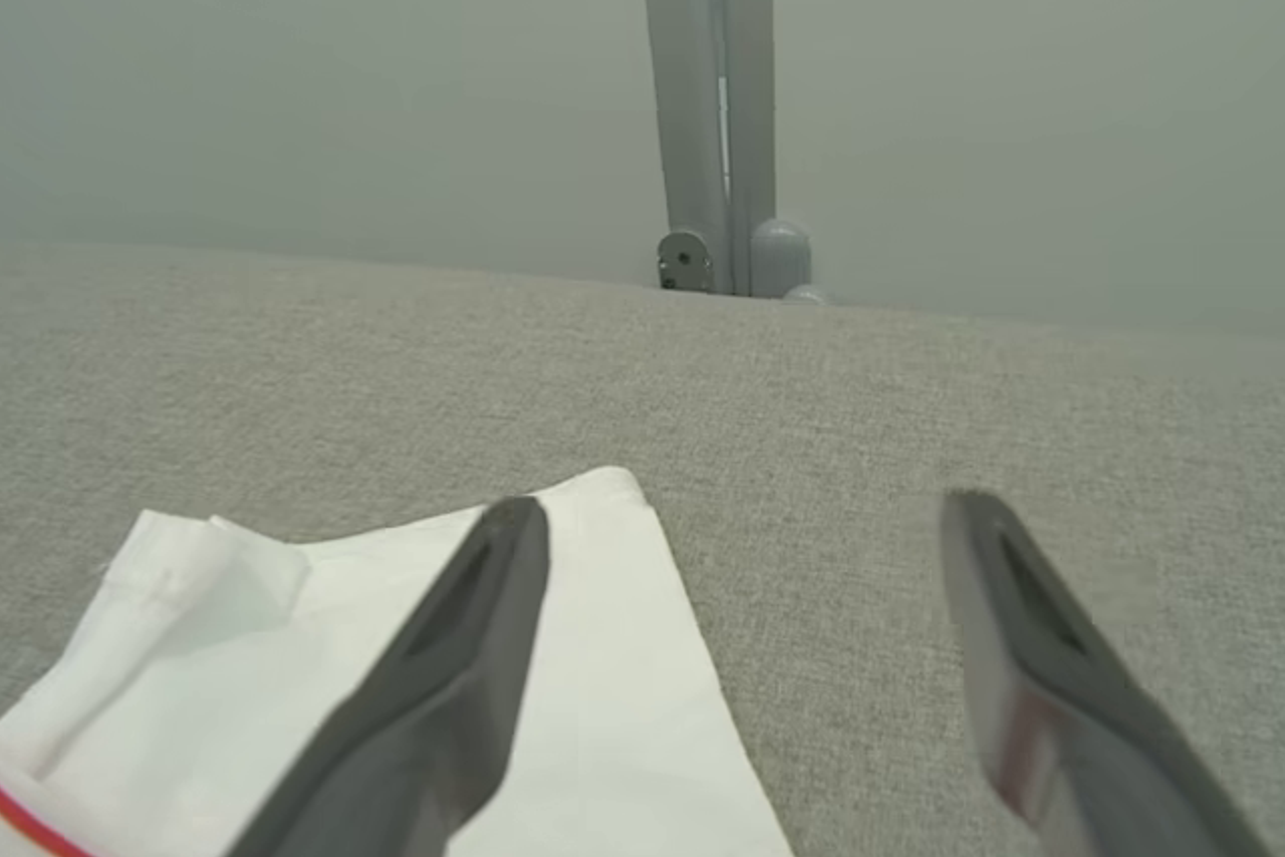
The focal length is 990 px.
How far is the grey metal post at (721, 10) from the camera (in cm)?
56.6
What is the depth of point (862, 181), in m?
0.613
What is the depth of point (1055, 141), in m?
0.563
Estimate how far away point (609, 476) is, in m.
0.247
